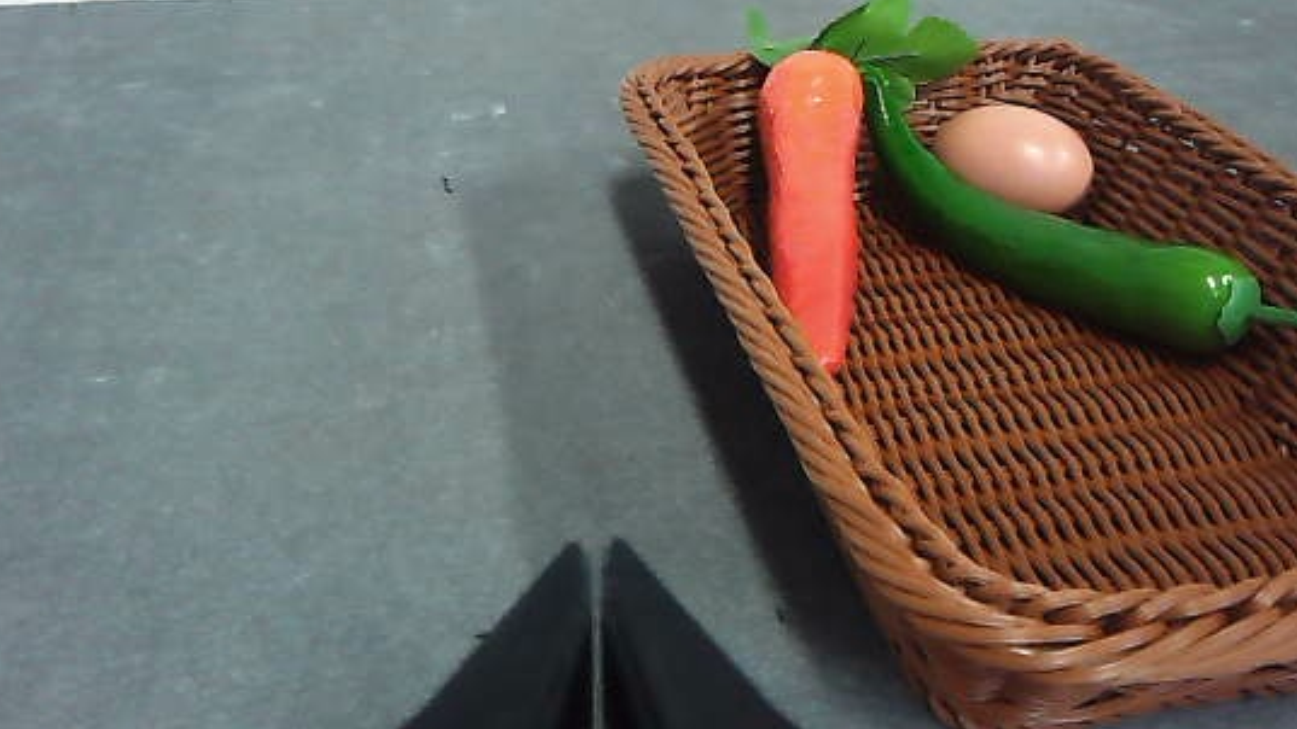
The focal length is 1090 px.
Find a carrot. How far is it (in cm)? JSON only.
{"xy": [815, 194], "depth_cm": 36.7}
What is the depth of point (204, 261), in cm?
42.1
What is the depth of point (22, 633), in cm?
26.9
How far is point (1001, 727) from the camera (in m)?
0.236
